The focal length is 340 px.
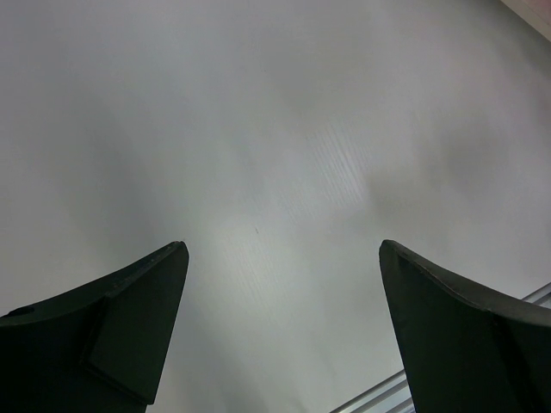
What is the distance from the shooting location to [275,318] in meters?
0.423

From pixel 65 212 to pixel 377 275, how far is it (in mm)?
383

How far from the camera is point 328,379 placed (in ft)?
1.471

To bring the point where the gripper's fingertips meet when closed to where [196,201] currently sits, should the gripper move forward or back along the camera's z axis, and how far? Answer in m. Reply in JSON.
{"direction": "forward", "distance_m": 0.239}

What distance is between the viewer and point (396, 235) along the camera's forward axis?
1.470ft

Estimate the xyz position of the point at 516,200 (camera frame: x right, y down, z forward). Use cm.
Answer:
(34.5, -0.9, 48.5)

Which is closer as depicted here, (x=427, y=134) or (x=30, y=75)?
(x=30, y=75)

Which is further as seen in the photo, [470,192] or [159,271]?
[470,192]

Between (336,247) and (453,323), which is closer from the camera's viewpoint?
(453,323)

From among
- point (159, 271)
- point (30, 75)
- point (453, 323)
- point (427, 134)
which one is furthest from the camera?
point (427, 134)

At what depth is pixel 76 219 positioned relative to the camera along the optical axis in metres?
0.363

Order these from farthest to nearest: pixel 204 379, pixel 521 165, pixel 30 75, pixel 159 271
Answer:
pixel 521 165
pixel 204 379
pixel 30 75
pixel 159 271

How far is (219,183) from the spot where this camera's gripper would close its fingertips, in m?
0.257

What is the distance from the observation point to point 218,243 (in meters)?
0.399

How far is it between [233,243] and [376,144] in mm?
219

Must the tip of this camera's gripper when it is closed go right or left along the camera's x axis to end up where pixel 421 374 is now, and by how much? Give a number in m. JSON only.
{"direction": "right", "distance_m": 0.043}

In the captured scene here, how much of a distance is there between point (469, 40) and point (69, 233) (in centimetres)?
55.0

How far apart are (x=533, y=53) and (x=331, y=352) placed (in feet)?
1.636

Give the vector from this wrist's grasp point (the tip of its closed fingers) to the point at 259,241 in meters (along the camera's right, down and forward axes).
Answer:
(-0.026, 0.022, 0.260)

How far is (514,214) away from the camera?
486 mm

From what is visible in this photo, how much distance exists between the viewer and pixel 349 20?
406 mm

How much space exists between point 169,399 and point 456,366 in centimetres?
41.6

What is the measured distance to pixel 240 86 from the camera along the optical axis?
0.387m

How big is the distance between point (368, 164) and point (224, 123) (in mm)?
187

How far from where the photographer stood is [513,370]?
62mm

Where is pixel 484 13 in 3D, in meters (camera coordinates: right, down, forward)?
(0.273, -0.259, 0.444)

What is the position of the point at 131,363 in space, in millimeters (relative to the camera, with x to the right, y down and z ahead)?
(-43, 45, 96)
